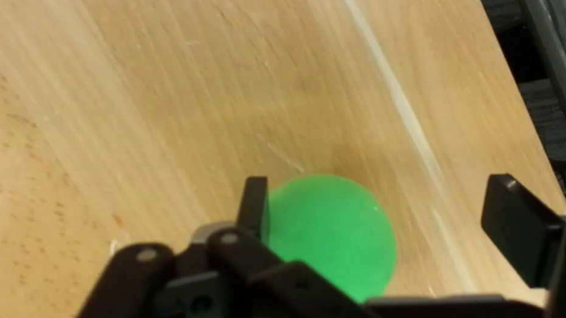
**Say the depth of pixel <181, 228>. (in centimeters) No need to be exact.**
About 21 centimeters

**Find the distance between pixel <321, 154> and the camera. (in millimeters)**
About 216 millimeters

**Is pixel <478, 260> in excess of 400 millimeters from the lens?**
No

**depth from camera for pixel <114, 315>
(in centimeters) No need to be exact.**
About 9 centimeters

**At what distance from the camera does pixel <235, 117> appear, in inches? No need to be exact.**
About 8 inches

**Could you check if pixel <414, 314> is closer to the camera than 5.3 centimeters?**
No

